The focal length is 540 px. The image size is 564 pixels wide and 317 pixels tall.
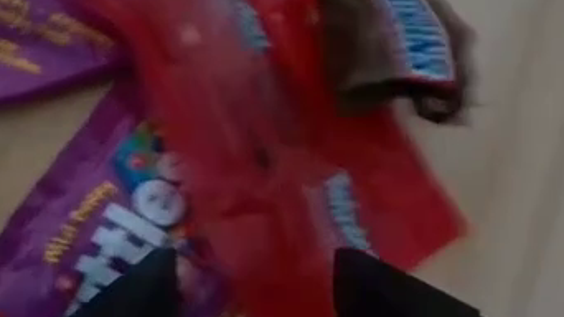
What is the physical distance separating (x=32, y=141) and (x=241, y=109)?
0.046 meters

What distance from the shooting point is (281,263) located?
0.366 ft

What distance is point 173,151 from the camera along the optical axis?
4.30 inches

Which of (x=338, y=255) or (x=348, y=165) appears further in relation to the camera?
(x=348, y=165)

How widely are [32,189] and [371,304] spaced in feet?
0.231

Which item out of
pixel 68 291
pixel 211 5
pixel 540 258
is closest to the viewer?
pixel 68 291

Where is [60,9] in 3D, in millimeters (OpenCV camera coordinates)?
(-47, -32, 110)

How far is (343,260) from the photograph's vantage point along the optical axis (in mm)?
102

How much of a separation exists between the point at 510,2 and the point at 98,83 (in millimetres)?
119

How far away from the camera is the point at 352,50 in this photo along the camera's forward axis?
0.403 ft

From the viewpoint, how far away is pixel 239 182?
11.2 centimetres

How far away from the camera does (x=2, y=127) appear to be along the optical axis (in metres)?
0.107

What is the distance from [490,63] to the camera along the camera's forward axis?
0.514 feet

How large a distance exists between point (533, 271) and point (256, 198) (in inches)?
3.08

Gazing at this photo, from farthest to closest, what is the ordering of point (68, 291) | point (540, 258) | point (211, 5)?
1. point (540, 258)
2. point (211, 5)
3. point (68, 291)

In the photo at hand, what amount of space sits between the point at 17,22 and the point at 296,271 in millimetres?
79

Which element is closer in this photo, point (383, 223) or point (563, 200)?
point (383, 223)

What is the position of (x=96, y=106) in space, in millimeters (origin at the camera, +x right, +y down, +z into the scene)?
(-41, -12, 114)

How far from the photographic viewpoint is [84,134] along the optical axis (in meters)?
0.112

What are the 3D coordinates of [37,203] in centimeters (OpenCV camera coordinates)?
(-5.1, 0.9, 10.4)

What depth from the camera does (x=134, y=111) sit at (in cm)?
11.5

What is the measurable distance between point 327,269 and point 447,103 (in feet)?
0.145

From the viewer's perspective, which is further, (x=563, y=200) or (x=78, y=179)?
(x=563, y=200)
